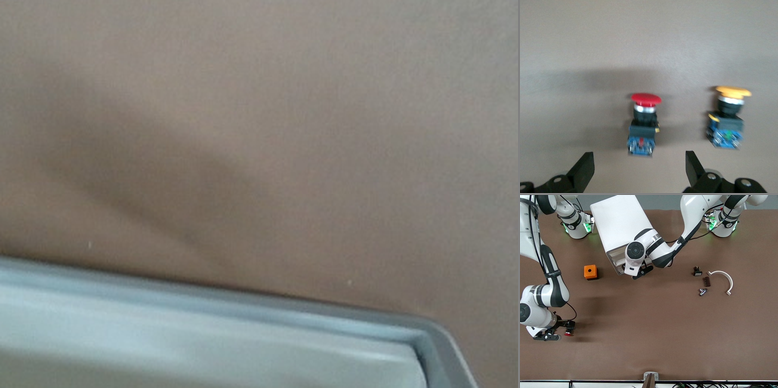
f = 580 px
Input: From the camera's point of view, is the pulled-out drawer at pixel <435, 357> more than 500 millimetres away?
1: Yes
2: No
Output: 2
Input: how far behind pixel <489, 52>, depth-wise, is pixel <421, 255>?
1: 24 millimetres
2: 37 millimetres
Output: 2
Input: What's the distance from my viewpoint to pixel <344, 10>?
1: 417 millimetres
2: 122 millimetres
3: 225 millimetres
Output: 3
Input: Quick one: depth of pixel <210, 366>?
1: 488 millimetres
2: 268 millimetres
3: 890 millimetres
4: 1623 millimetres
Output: 2
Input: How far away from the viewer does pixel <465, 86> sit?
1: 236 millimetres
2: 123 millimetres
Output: 1
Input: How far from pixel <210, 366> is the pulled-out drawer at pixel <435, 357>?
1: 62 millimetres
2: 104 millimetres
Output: 2
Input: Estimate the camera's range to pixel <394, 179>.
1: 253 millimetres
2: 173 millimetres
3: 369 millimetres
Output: 1
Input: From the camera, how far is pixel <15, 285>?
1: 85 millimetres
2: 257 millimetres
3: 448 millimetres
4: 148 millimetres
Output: 2
